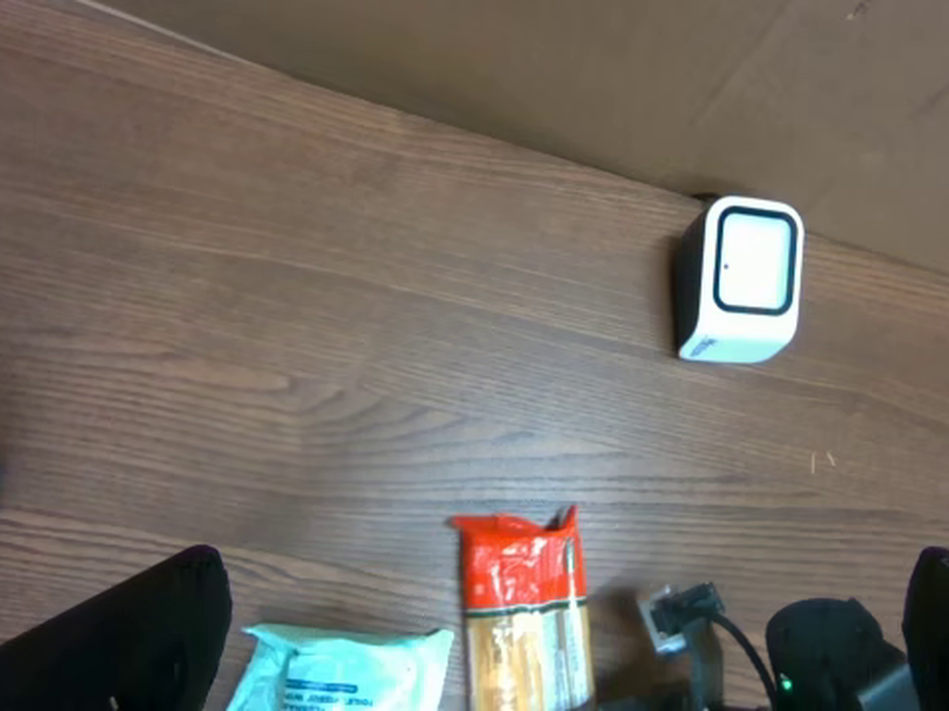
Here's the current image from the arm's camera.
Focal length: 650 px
Q: In a straight line, how far is the pale green packet near [319, 670] from the fingertips? A rough figure will do. Write numbers in words.
A: thirty-eight centimetres
Q: is the snack packet near [522, 559] on the gripper's right side
A: no
Q: Tell me the along-axis distance from the gripper's tips to the snack packet near [522, 559]. A rough figure will do. Write numbers in words.
A: twenty-nine centimetres
